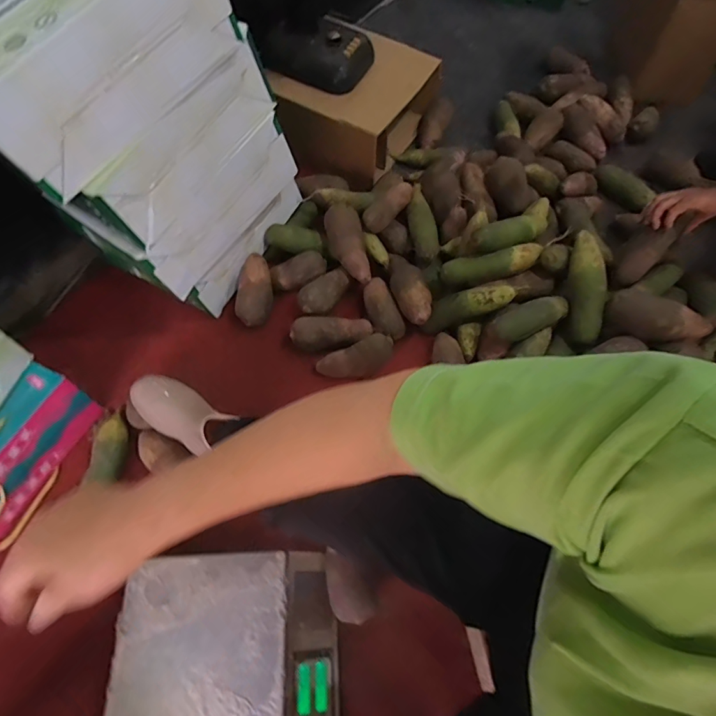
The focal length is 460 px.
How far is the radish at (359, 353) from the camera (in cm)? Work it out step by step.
Endpoints: (317, 372), (392, 339)
Real span ≈ 16.0 cm
Span in pixels = √((392 - 317)² + (372 - 339)²) = 82 px
Depth = focal length × real span / span in pixels = 460 × 16.0 / 82 = 89.8 cm
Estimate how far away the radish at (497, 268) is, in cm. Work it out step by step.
Endpoints: (439, 276), (539, 256)
Real span ≈ 20.0 cm
Span in pixels = √((539 - 439)² + (276 - 256)²) = 102 px
Depth = focal length × real span / span in pixels = 460 × 20.0 / 102 = 90.2 cm
